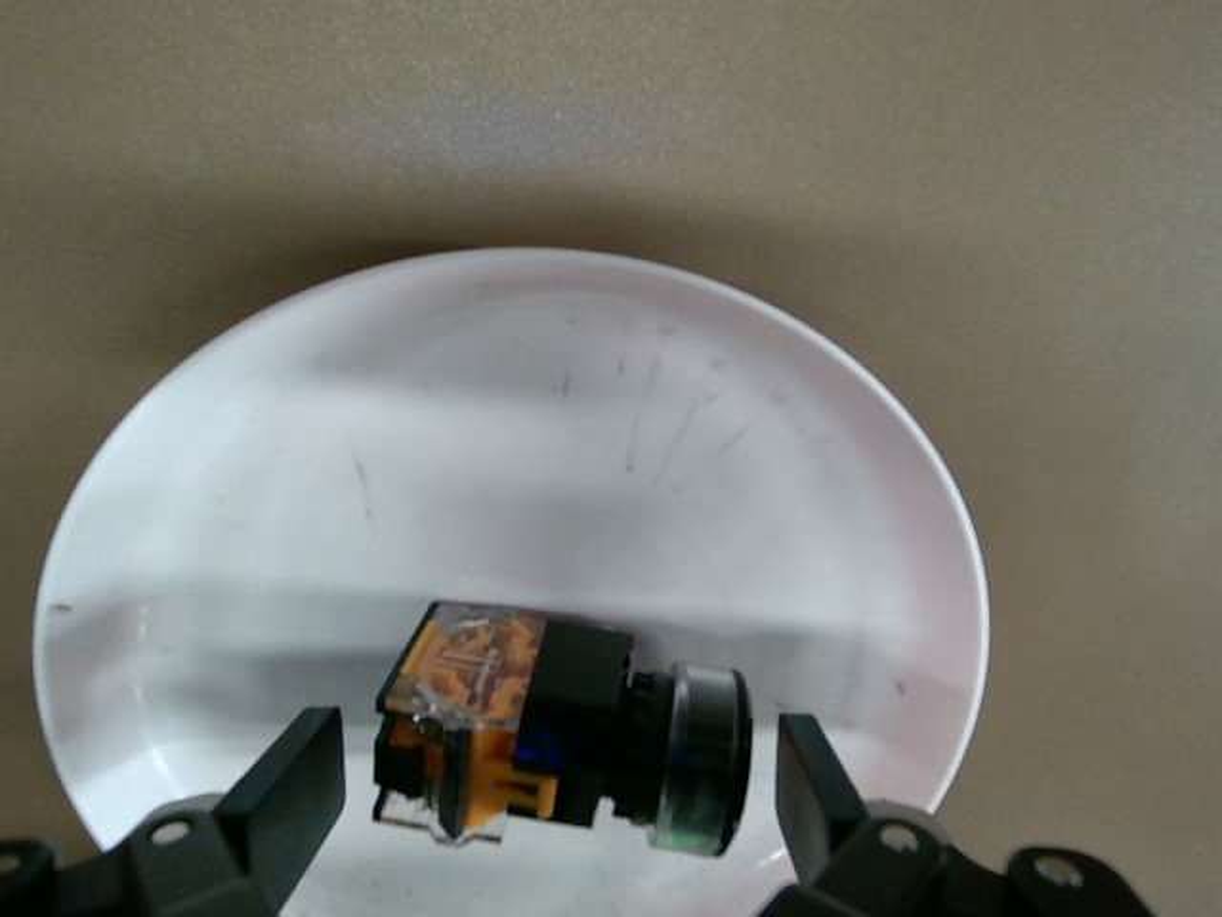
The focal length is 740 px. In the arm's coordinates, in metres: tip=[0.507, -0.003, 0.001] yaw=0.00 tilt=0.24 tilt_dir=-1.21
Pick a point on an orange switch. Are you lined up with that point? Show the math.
Orange switch: pixel (556, 726)
Where the gripper would land: (565, 712)
Error right in the picture ≈ -0.002 m
Error up in the picture ≈ 0.024 m
Picture right, in the arm's axes = (cos(yaw), sin(yaw)) = (cos(0.00), sin(0.00)) = (1.000, 0.000)
Picture up, in the arm's axes = (-sin(yaw), cos(yaw)) = (0.000, 1.000)
Move = error right · picture right + error up · picture up = -0.002 · (1.000, 0.000) + 0.024 · (0.000, 1.000) = (-0.002, 0.024) m
Target = tip + move = (0.507, -0.003) + (-0.002, 0.024) = (0.505, 0.021) m
Length of the move = √((-0.002)² + 0.024²) = 0.024 m
Lined up (within 0.02 m)? 0.024 ≥ 0.02, so no
